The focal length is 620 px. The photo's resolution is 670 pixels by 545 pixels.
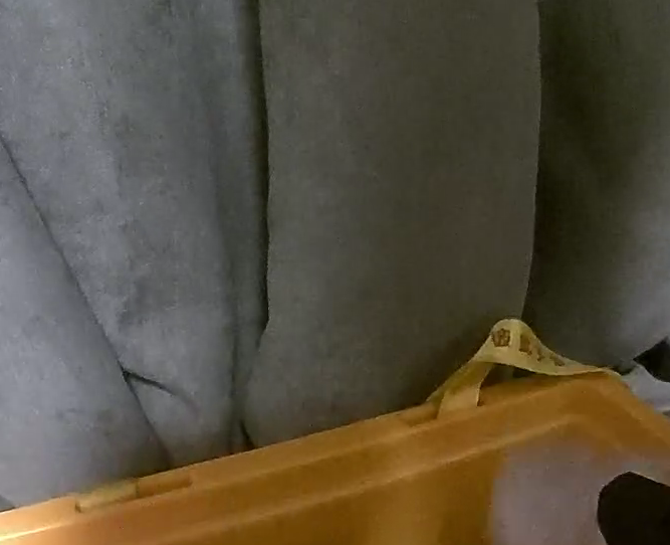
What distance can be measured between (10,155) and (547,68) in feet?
0.745

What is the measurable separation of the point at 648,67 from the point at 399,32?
12.7 centimetres

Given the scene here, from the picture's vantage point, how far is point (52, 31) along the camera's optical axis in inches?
5.95

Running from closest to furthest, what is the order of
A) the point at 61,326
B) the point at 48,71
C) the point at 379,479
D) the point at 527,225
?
the point at 48,71, the point at 61,326, the point at 379,479, the point at 527,225

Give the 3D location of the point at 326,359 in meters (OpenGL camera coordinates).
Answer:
(-0.003, -0.031, -0.220)

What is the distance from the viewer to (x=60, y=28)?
0.152 m

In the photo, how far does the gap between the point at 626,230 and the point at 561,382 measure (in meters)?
0.092

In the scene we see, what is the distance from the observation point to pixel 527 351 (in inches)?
9.05

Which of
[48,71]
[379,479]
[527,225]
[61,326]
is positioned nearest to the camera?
[48,71]

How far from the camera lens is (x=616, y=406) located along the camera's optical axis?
23.8cm

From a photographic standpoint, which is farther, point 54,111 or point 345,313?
point 345,313

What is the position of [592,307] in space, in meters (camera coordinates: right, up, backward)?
(0.140, -0.011, -0.317)

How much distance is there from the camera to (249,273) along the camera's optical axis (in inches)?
8.34

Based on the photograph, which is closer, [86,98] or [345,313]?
[86,98]

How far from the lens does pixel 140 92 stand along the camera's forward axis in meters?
0.174

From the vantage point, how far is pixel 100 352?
0.197 metres

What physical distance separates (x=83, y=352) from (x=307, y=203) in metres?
0.088

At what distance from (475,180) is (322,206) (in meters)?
0.054

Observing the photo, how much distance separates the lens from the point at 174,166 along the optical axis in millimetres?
189

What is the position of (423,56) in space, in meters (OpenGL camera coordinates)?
(0.029, 0.066, -0.179)

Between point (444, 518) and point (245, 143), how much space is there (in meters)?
0.157

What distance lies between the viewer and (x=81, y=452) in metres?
0.200

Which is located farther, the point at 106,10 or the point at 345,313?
the point at 345,313
